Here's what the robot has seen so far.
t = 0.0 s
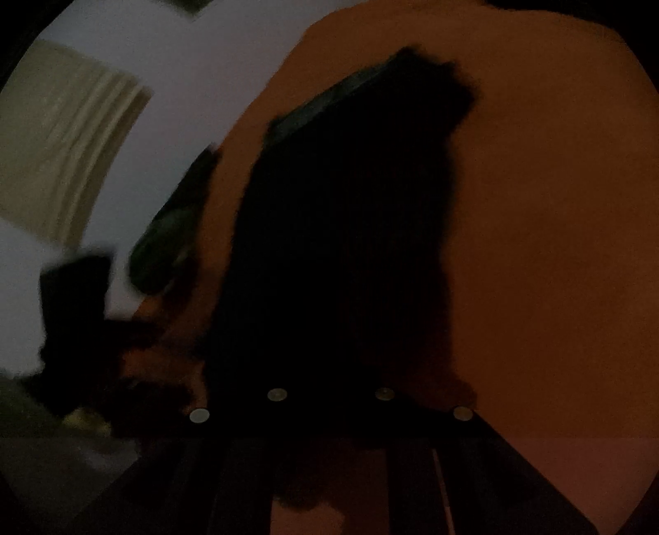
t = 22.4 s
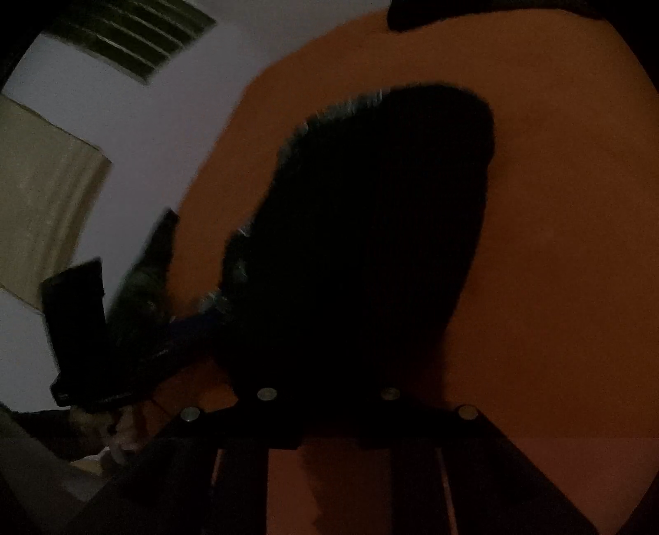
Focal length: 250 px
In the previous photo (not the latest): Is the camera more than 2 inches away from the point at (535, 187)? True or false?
true
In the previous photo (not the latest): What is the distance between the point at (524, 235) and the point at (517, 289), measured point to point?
around 1.5 inches
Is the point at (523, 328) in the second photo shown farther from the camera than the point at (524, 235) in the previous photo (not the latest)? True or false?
false
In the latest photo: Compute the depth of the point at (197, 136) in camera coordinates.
around 31.4 inches
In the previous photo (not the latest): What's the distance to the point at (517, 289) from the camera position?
around 4.9 inches
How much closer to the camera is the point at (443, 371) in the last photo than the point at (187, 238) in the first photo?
13.8 inches
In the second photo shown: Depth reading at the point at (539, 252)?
around 4.3 inches
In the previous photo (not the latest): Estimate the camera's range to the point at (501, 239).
around 5.4 inches
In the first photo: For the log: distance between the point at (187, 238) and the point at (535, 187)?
around 22.5 inches
